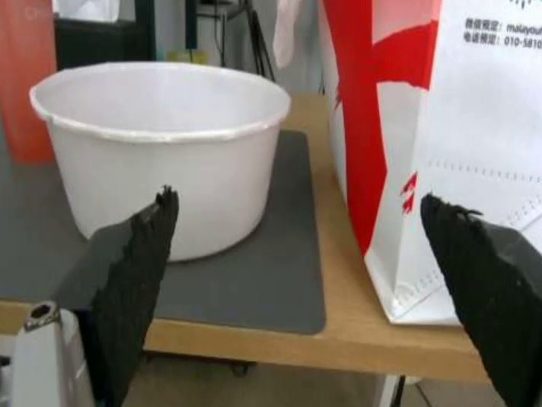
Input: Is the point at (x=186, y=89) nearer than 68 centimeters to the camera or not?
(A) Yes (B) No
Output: A
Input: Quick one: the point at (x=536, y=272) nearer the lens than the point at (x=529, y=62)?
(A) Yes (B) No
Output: A
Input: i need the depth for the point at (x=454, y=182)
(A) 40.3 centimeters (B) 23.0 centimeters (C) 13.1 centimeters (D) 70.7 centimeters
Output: B
